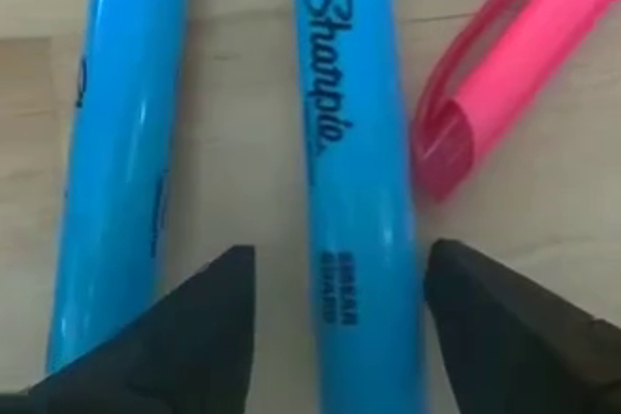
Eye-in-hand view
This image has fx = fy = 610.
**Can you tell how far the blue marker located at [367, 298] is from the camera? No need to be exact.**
About 9 cm.

